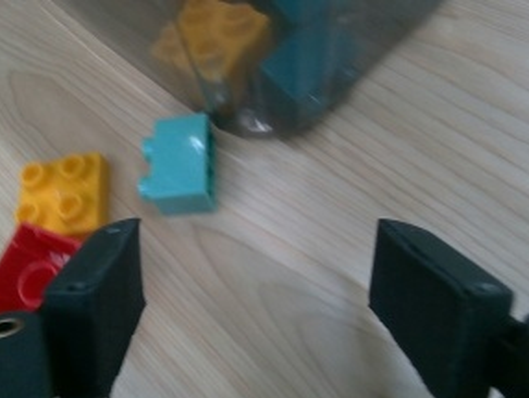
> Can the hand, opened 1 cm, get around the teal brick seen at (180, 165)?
No.
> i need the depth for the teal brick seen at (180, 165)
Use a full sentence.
The estimated depth of the teal brick seen at (180, 165) from the camera is 0.133 m.
